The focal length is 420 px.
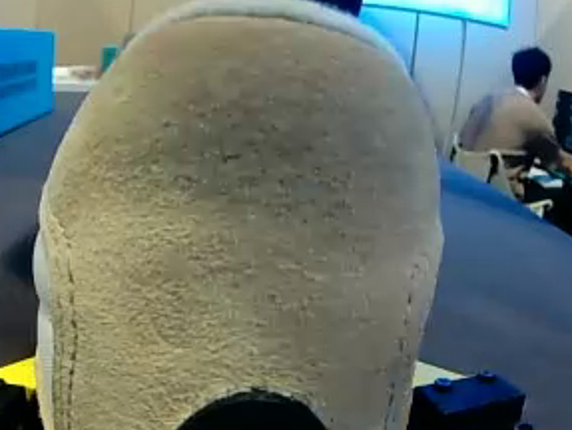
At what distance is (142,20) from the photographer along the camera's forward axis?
2.15m

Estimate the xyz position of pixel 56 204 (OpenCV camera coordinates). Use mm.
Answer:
(-34, -1, 56)

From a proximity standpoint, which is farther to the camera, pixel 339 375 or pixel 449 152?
pixel 449 152

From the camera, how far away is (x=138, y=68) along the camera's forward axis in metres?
0.05

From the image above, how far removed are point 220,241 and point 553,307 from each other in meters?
0.27

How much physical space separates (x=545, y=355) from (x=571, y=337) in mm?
36

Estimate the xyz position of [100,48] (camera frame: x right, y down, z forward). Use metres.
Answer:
(-1.092, -1.003, 2.214)

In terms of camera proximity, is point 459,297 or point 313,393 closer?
point 313,393

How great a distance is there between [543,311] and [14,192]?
1.293 ft

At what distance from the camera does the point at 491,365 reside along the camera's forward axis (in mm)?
180

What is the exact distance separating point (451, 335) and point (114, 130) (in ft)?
0.66

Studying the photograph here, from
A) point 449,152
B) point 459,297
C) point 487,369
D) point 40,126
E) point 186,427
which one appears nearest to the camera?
point 186,427

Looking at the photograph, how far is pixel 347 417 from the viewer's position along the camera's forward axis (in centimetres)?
6.1

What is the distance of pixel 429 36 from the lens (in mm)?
1988

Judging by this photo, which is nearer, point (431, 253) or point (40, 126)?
point (431, 253)

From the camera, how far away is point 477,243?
0.33 meters

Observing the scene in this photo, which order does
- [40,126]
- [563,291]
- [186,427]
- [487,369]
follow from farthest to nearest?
[40,126]
[563,291]
[487,369]
[186,427]

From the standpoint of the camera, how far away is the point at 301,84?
0.181 feet

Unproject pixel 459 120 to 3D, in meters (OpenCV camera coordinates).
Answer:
(0.914, -0.473, 2.028)

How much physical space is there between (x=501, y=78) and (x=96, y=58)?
7.688 ft

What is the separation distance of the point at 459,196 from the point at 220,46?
455 mm

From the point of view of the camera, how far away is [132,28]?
7.130ft

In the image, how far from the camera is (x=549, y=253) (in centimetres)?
32.6
